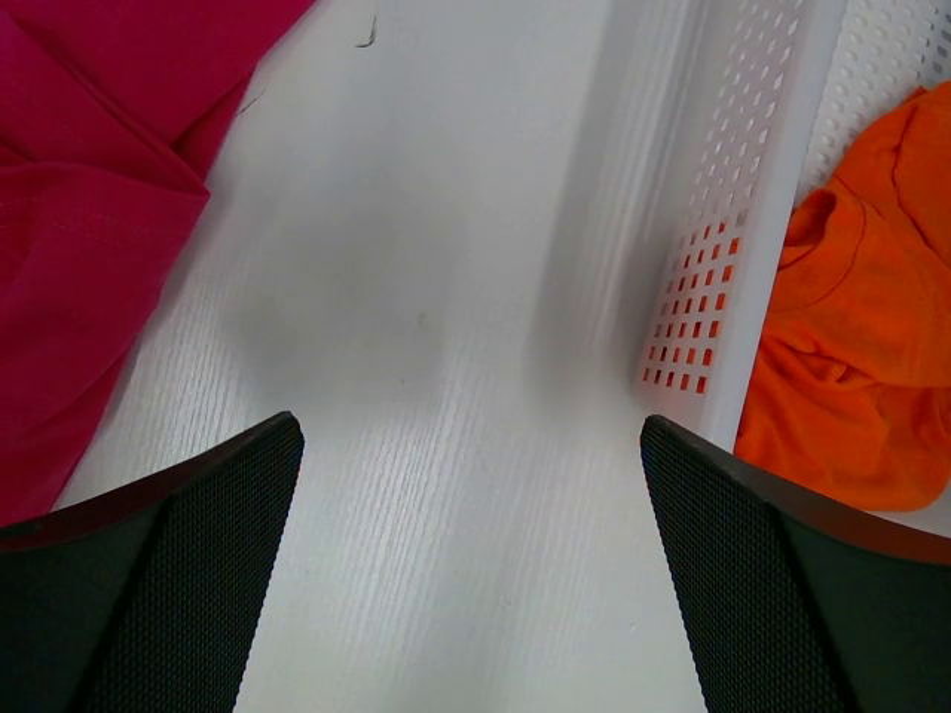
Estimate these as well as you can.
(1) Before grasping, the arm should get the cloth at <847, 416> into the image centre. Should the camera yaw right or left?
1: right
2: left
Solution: 1: right
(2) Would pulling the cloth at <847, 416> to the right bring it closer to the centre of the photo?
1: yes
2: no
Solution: 2: no
